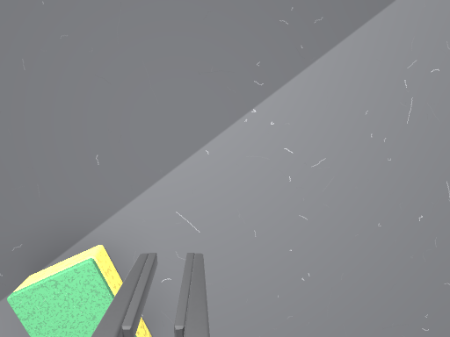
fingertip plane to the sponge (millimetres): 83
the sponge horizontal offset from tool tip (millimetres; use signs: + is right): -90
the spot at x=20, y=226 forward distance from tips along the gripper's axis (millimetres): 116
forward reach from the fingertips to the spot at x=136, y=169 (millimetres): 136
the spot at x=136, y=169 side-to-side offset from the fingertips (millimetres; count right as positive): -51
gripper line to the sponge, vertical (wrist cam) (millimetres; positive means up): -95
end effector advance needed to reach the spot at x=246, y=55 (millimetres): 166
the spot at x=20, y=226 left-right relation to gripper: left
